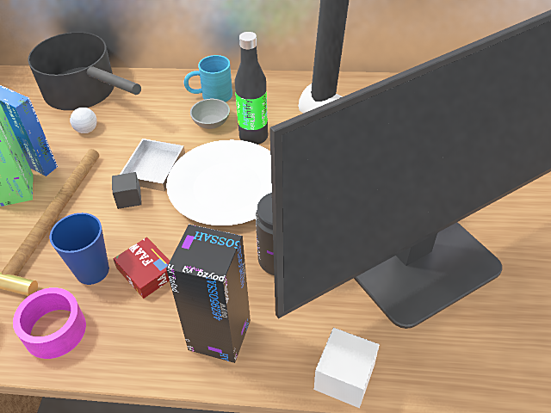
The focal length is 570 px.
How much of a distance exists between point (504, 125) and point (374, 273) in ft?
0.993

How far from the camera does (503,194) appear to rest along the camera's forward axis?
37.12 inches

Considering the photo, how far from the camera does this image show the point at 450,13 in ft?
3.950

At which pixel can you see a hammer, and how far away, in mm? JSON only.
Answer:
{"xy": [34, 237], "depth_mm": 979}

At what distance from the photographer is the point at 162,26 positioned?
126.8cm

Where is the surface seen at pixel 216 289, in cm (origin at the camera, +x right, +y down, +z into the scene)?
(-7.3, 10.3, 70.2)

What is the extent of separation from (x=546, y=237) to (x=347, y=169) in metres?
0.517

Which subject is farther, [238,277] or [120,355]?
[120,355]

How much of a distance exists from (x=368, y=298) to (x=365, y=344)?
5.16 inches

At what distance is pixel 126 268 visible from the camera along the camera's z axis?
924 millimetres

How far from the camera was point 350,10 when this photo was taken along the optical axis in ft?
3.980

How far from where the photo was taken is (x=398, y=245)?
85.5 centimetres

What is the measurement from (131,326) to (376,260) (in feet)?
1.284

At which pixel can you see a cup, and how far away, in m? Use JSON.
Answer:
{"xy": [77, 237], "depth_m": 0.933}

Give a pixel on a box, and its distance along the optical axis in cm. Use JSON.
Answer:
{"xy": [211, 291], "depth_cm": 70.9}

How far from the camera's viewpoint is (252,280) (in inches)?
37.00

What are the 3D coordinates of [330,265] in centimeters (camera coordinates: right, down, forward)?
(7.4, 8.0, 78.1)

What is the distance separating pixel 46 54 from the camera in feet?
4.223
